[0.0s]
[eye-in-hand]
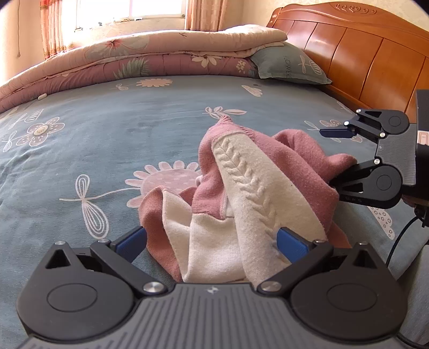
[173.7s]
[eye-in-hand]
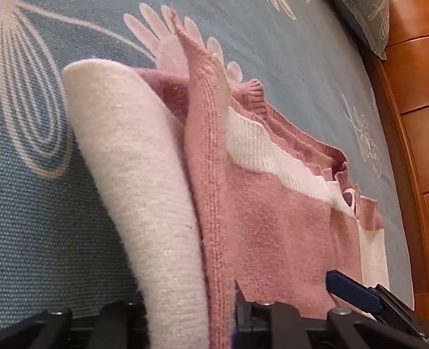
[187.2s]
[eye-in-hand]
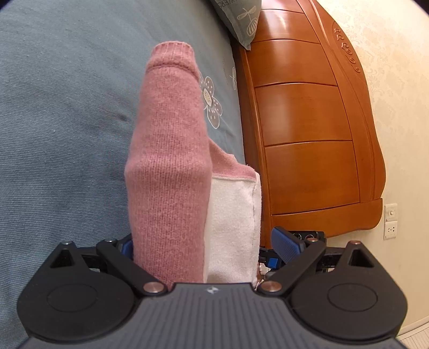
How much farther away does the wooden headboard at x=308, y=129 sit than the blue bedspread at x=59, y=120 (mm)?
roughly 560 millimetres

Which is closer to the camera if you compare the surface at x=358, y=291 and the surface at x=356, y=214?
the surface at x=358, y=291

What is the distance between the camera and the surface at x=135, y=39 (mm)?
roughly 212 millimetres

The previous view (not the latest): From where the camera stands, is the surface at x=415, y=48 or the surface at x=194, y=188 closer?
the surface at x=194, y=188

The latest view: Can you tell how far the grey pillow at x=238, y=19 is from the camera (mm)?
roughly 585 millimetres

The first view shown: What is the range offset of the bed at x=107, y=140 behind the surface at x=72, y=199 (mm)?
roughly 127 millimetres

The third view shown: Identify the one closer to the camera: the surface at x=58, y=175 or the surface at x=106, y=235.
the surface at x=58, y=175

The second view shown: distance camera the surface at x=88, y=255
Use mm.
roughly 121 millimetres

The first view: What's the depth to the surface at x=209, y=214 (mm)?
roughly 178 millimetres

